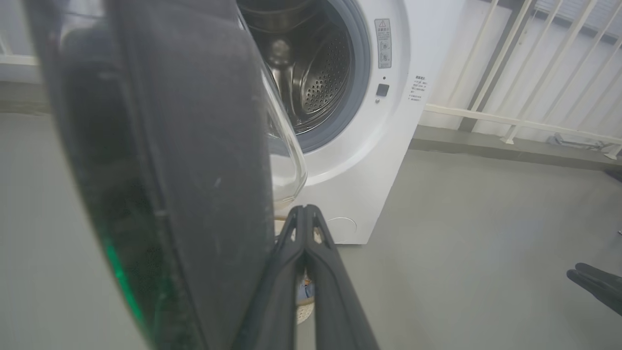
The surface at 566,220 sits 1019 mm from the camera.
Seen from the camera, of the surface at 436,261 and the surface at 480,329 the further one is the surface at 436,261.
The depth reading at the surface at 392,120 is 492 mm.
